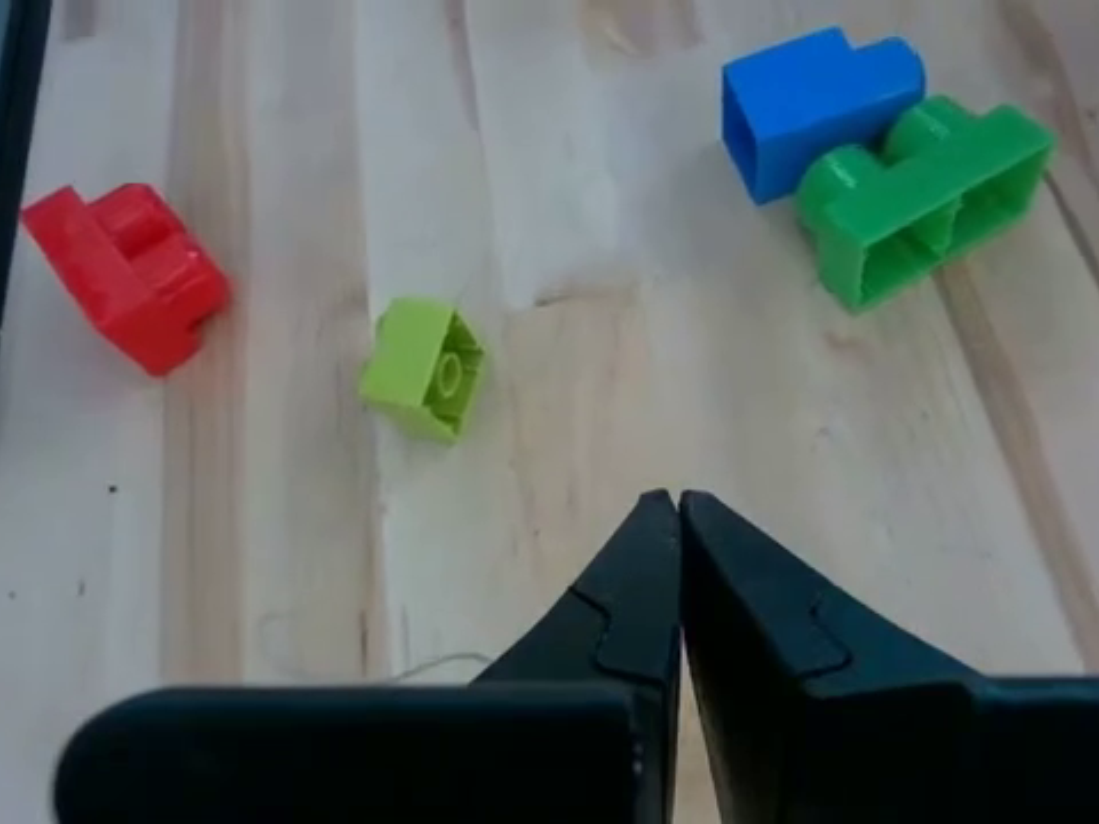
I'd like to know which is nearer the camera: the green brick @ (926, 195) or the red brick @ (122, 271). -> green brick
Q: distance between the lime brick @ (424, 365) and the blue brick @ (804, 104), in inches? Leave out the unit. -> 5.3
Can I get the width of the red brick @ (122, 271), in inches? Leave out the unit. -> 1.7
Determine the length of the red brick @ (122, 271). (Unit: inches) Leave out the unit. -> 2.7
